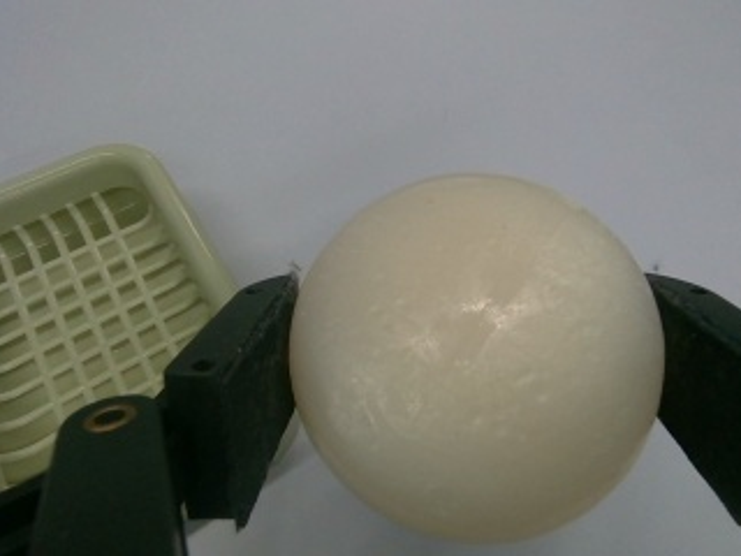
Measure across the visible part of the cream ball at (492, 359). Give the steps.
Physical size ≈ 6.1 cm
Edges: (292, 359), (663, 359)
Apparent size = 663 - 292 = 371 px
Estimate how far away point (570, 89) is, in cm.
25.0
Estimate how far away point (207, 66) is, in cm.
24.6
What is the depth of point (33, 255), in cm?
17.3
